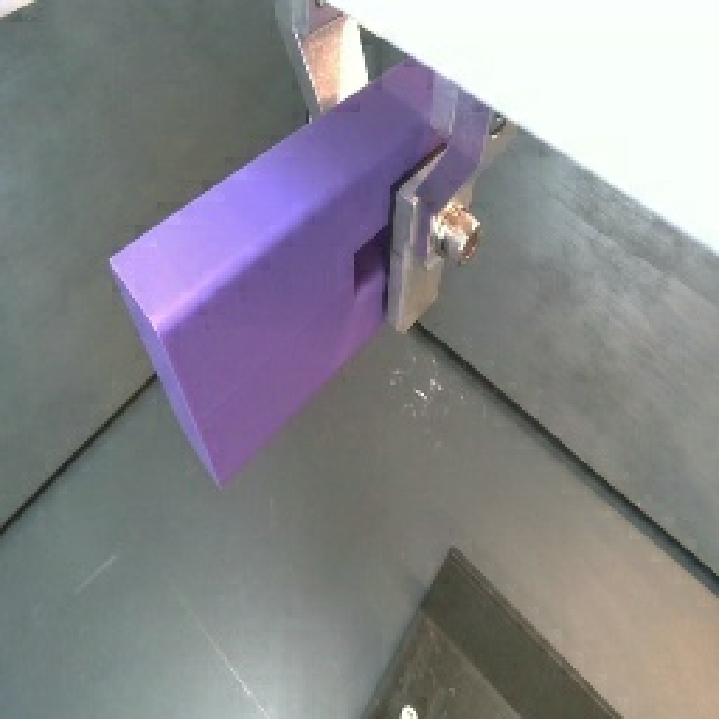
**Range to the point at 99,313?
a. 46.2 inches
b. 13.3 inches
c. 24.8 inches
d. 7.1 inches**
b

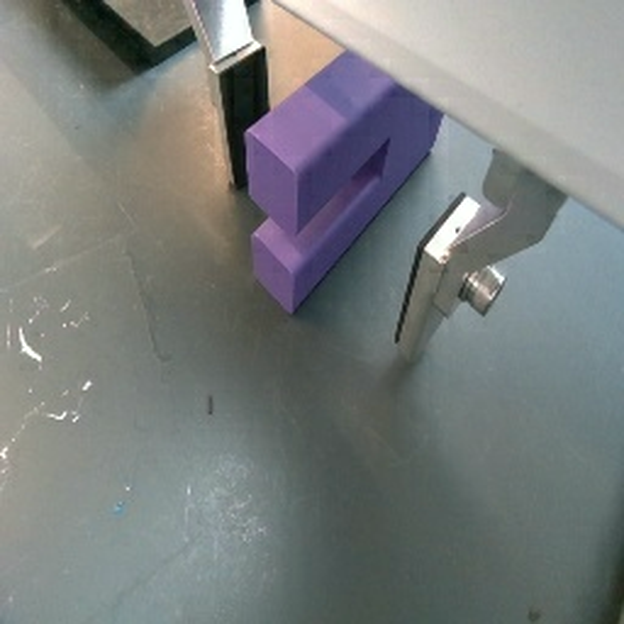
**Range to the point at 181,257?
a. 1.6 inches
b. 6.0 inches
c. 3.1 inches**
b

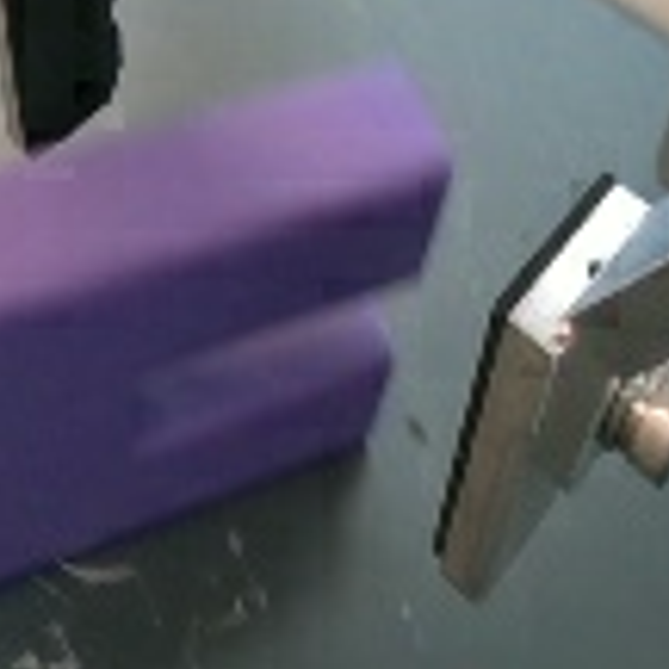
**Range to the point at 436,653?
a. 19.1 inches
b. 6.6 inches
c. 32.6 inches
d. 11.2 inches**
b

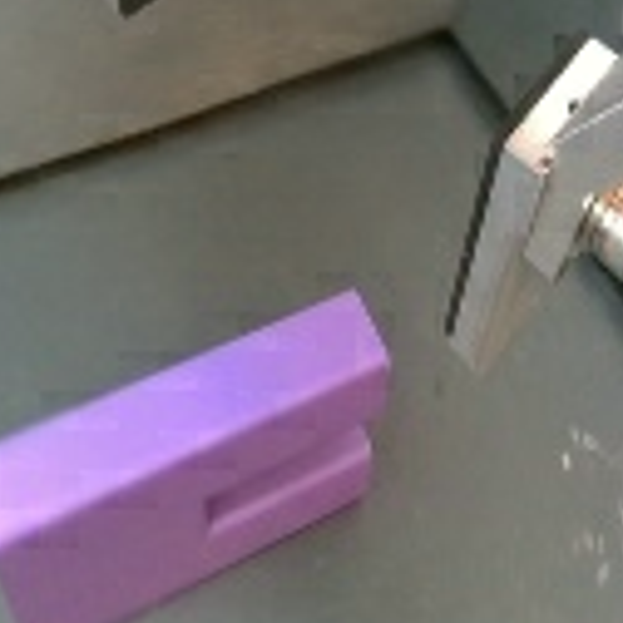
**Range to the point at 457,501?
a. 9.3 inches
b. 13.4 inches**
a

